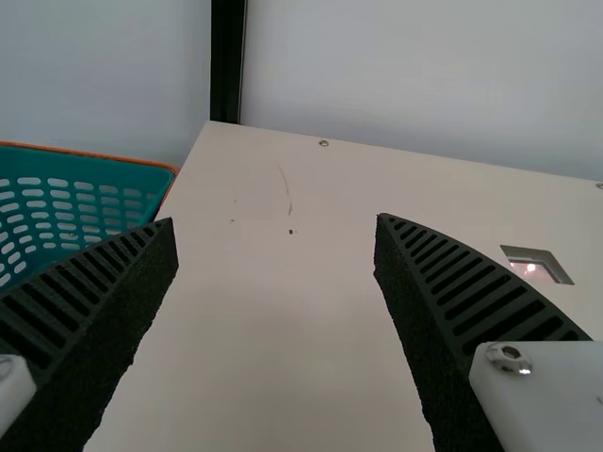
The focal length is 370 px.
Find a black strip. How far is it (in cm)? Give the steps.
Pixel: (231, 56)
Edges: (211, 60), (242, 61)
Apparent size = √((242 − 211)² + (61 − 60)²) = 31 px
Physical size ≈ 4.0 cm
Depth = focal length × physical size ÷ apparent size = 370 × 4.0 ÷ 31 = 47.7 cm
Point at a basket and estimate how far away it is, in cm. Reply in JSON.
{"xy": [66, 200], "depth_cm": 52.3}
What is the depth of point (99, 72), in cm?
53.3
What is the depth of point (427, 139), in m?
0.58
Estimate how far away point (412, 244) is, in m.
0.11
